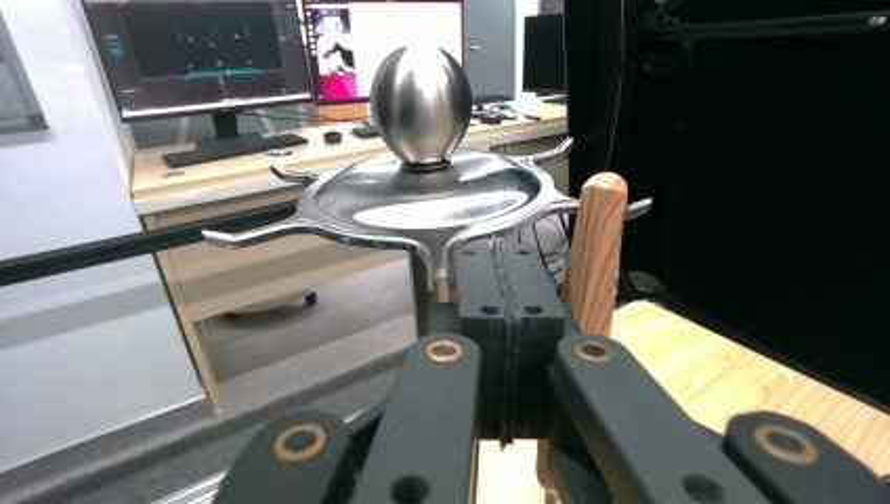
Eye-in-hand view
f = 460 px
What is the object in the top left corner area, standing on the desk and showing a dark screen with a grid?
It is a computer monitor.
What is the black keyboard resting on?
The desk.
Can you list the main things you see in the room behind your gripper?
Desk, monitors, keyboard, mouse, black curtain or panel.
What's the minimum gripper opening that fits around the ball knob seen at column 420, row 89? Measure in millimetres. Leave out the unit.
32
